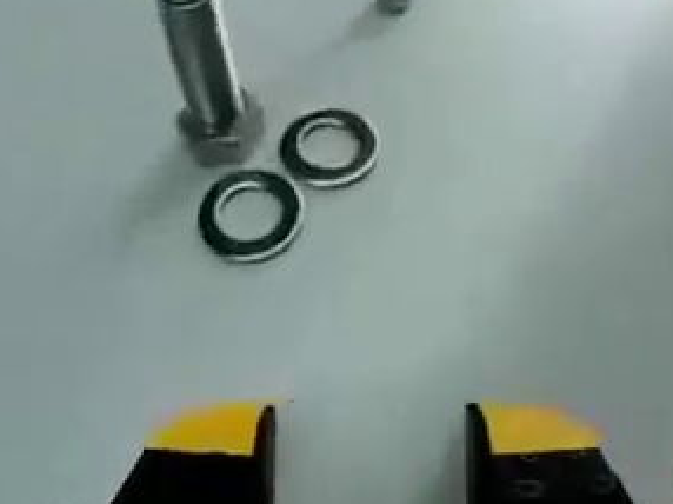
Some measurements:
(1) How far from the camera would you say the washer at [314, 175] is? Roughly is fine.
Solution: 17 centimeters.
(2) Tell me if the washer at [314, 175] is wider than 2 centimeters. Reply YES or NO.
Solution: YES.
